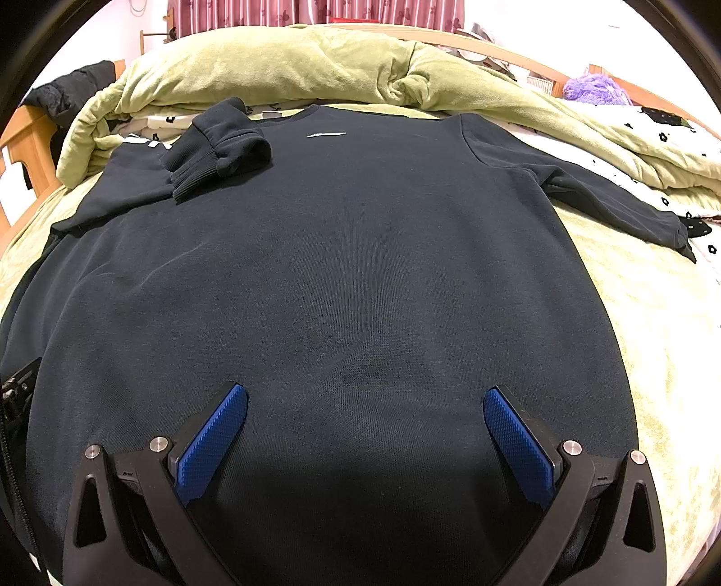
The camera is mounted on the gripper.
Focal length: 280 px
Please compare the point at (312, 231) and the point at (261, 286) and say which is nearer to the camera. The point at (261, 286)
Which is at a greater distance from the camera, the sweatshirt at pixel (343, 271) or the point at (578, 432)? The sweatshirt at pixel (343, 271)
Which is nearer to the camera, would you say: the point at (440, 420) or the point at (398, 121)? The point at (440, 420)
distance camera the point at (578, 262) Approx. 14.0 centimeters
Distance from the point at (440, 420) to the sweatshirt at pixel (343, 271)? Approx. 8.3 centimeters
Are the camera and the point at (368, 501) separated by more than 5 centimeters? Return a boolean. True
